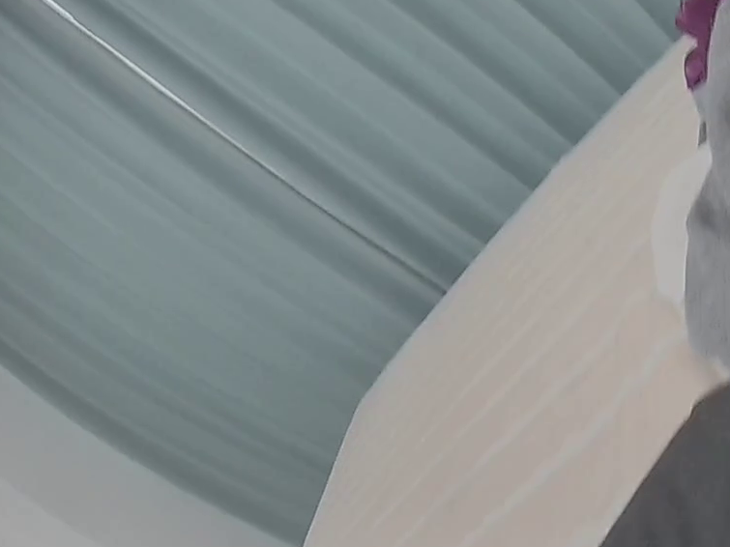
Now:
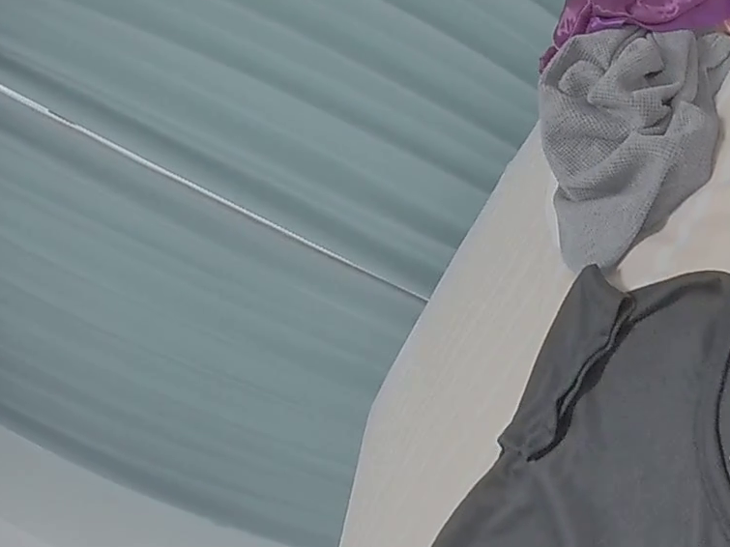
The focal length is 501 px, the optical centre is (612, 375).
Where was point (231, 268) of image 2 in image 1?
[235, 221]
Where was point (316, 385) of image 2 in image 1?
[307, 364]
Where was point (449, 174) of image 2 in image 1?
[490, 160]
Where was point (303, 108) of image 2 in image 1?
[342, 57]
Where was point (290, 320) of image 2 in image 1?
[290, 289]
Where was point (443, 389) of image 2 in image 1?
[444, 440]
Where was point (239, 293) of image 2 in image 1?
[239, 250]
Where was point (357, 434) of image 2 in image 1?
[343, 424]
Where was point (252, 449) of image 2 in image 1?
[229, 419]
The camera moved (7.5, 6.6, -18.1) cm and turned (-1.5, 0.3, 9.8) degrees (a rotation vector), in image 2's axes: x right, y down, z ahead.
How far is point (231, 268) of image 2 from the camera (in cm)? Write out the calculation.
In image 1: (235, 221)
Lens distortion: too large to triangulate
Depth by eye ~ 145.0 cm
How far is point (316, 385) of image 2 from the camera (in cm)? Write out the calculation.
In image 1: (307, 364)
Lens distortion: too large to triangulate
Depth by eye ~ 178.3 cm
